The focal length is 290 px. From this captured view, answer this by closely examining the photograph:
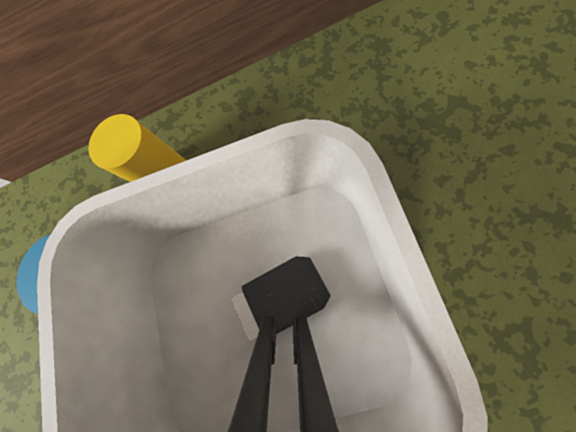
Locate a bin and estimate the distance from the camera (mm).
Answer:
[195, 249], 174 mm

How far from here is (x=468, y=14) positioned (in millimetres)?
180

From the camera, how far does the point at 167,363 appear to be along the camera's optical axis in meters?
0.16

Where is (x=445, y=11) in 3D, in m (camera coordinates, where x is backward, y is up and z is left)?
(-0.184, 0.132, -0.101)

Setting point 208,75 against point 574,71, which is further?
point 208,75

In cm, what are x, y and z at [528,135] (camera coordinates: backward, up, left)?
(-15.6, 4.4, -13.2)

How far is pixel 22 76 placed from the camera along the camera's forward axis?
0.49m

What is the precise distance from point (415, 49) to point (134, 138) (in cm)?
17.6

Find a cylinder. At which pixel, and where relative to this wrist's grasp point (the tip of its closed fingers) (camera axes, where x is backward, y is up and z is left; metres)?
[130,148], offset (-0.010, 0.083, 0.077)

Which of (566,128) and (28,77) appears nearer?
(566,128)

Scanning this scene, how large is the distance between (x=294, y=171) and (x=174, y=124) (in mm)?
114

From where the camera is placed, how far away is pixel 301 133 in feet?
0.36

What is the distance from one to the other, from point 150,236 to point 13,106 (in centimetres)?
60.0

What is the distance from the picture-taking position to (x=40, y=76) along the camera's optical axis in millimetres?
495

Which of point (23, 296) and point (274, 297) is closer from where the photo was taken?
point (274, 297)

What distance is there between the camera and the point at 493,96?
165mm

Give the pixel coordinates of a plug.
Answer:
(282, 295)

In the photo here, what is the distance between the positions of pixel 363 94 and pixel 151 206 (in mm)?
142

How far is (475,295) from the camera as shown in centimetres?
14.3

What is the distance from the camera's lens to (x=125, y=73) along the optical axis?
54.8 centimetres
